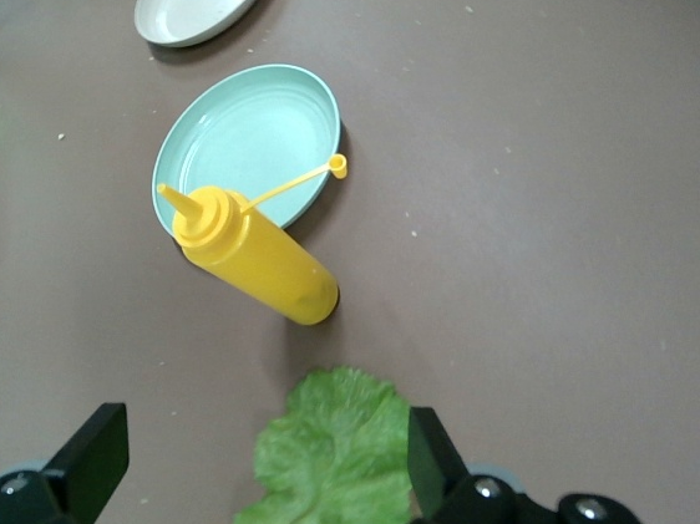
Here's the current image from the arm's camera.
Input: Between the claim that the yellow squeeze bottle at x=224, y=237 is further left than the green lettuce leaf at x=330, y=461 and the claim that the green lettuce leaf at x=330, y=461 is further left than the yellow squeeze bottle at x=224, y=237, which is mistaken, the second claim or the first claim?
Output: the second claim
Input: Suppose the yellow squeeze bottle at x=224, y=237 gets flicked horizontally so it crosses the whole picture before leaving. Does it go right or left?
Output: right
